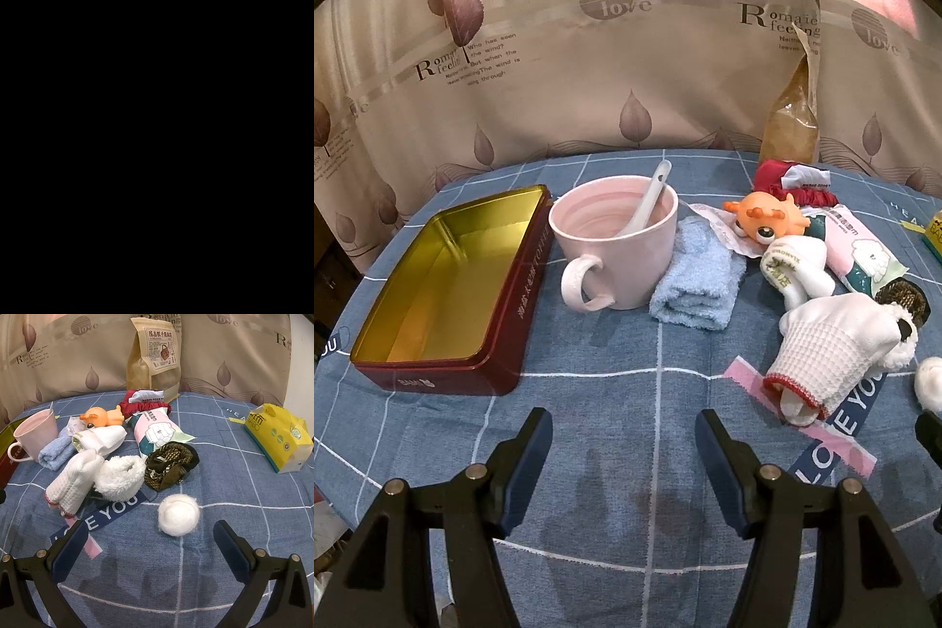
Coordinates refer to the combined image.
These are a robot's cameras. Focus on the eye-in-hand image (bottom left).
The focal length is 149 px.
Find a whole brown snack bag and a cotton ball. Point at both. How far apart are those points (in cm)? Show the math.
Whole brown snack bag: pixel (154, 355), depth: about 25.1 cm
Cotton ball: pixel (178, 514), depth: about 13.9 cm
Offset across the image: about 31.4 cm
Depth offset = 25.1 - 13.9 = 11.2 cm
Total distance = sqrt(offset across the image^2 + depth offset^2) = sqrt(31.4^2 + 11.2^2) = 33.3 cm
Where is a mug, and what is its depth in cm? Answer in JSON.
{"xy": [36, 435], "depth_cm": 19.3}
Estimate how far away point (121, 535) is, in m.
0.156
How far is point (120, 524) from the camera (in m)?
0.165
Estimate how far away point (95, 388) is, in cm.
43.3
